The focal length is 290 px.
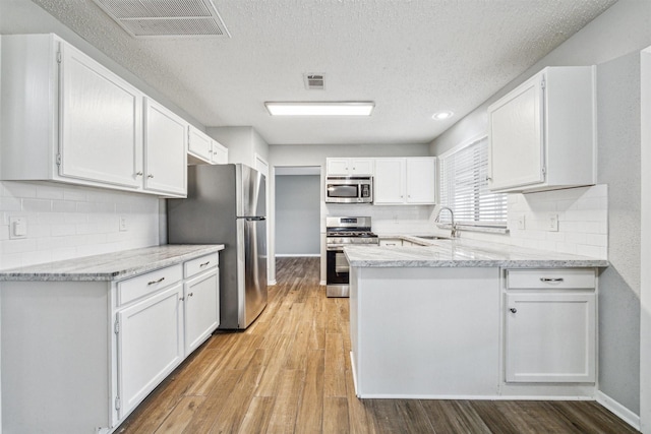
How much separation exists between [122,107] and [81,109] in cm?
33

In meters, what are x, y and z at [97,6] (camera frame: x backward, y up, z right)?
(-1.65, 1.21, -1.31)

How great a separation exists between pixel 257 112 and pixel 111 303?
2501mm

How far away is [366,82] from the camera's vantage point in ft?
8.41

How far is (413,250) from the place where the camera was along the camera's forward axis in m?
2.09

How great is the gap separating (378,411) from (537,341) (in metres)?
1.06

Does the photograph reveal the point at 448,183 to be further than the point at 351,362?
Yes

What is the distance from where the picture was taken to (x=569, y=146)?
69.5 inches

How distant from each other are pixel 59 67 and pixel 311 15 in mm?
1370

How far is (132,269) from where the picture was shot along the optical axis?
1560 millimetres

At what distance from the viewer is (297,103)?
9.75 ft

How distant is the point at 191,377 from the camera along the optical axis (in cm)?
206

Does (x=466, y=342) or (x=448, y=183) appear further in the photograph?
(x=448, y=183)

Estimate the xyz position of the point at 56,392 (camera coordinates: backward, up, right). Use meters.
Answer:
(-1.45, -0.89, -1.36)

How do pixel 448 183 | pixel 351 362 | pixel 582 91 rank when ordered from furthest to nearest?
pixel 448 183
pixel 351 362
pixel 582 91

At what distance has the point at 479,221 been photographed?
3219 mm

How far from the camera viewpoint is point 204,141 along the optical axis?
3074 mm

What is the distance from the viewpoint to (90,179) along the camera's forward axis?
1649 millimetres

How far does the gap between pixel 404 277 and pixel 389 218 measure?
3121 millimetres

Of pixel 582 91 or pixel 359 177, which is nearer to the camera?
pixel 582 91

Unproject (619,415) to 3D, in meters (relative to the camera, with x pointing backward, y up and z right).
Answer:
(-1.61, -1.11, 1.65)

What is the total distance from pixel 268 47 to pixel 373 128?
2.18 meters

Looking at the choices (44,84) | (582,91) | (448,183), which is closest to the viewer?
(44,84)
